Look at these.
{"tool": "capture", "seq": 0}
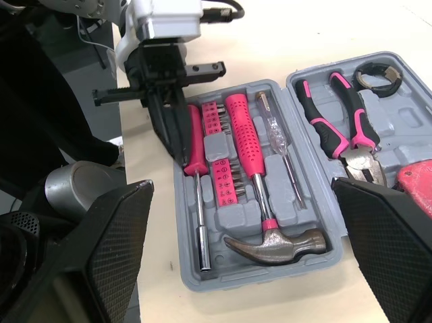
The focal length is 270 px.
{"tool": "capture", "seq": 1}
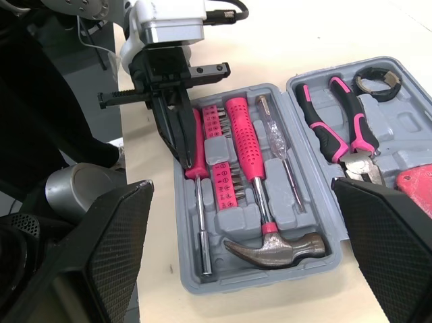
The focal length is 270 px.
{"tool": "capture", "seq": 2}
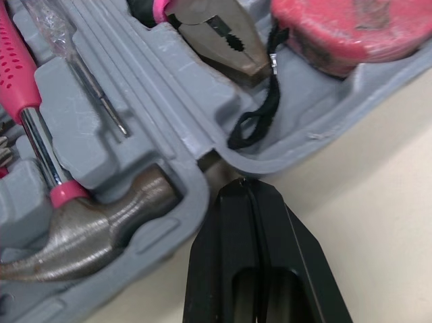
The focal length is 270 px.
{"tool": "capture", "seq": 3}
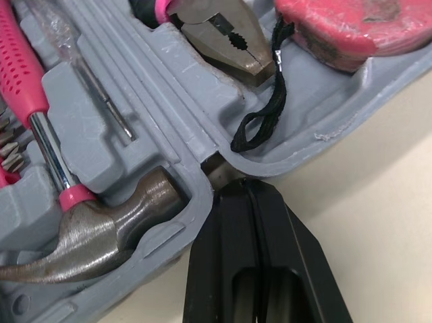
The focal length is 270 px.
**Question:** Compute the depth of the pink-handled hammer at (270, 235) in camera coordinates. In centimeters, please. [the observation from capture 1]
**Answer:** 20.4

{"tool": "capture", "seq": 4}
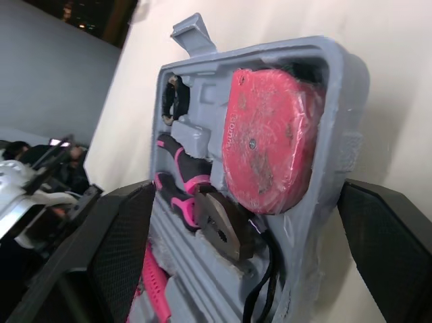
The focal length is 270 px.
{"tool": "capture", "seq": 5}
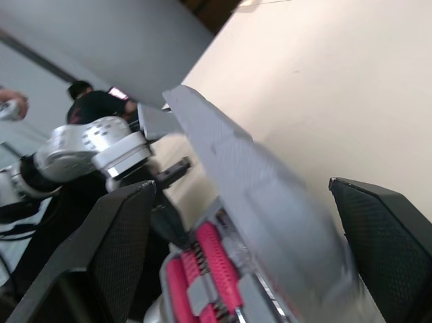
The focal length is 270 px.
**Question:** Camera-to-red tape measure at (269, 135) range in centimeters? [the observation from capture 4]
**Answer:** 9.6

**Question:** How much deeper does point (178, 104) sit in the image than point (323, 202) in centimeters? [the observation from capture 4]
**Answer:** 11.5

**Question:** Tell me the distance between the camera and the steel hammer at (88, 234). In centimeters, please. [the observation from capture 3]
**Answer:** 9.1

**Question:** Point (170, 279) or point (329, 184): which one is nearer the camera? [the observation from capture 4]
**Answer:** point (329, 184)

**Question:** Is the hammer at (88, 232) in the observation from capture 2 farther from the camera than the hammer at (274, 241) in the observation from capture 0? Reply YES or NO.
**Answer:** NO.

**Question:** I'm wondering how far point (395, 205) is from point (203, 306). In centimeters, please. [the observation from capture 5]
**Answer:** 19.3

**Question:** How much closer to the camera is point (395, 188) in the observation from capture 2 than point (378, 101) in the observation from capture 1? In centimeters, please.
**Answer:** 17.0

